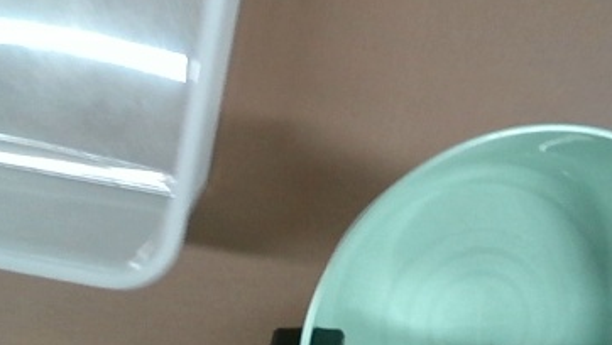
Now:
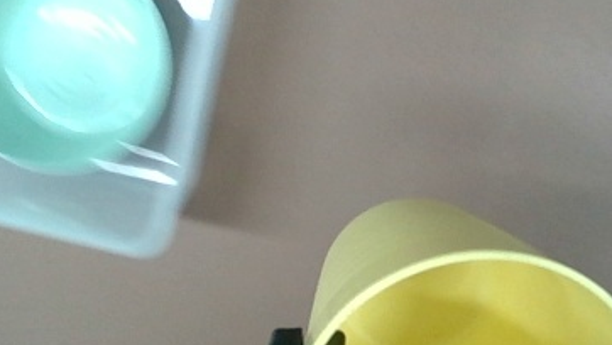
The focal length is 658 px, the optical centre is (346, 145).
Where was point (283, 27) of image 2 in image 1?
out of view
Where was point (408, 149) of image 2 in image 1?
[517, 121]
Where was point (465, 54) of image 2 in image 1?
out of view
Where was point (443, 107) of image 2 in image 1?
[565, 57]
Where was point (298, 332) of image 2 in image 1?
on the gripper
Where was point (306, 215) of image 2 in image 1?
hidden
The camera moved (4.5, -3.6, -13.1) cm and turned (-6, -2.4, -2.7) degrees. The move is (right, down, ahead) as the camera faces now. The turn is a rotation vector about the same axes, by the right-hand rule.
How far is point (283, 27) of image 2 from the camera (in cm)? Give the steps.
Match in image 1: out of view, so can't triangulate
Depth by eye ≈ 37.9 cm
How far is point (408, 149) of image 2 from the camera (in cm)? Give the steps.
Match in image 1: (517, 121)
Lens distortion: small
Corrected for the turn = (517, 121) rotated by (6, 2.4, 2.7) degrees = (551, 60)
Shift in x = 551 − 408 = 143 px
Pixels from centre = 551 − 346 = 205 px
Depth = (focal length × move right − pixels from centre × move ahead) / shift = (658 × 4.5 − 205 × (-13.1)) / 143 = (2961 − (-2685.5)) / 143 = 5646.5 / 143 = 39.5 cm
